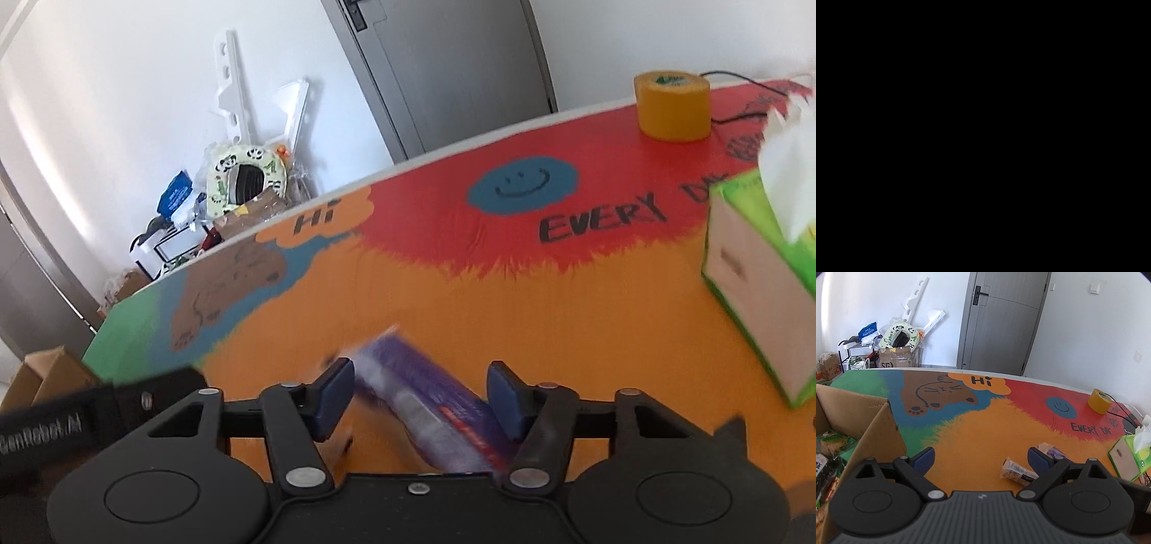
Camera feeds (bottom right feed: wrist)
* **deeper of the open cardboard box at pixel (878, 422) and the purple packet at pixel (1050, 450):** the purple packet
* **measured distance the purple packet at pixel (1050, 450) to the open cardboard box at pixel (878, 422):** 227 mm
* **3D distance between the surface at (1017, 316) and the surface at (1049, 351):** 568 mm
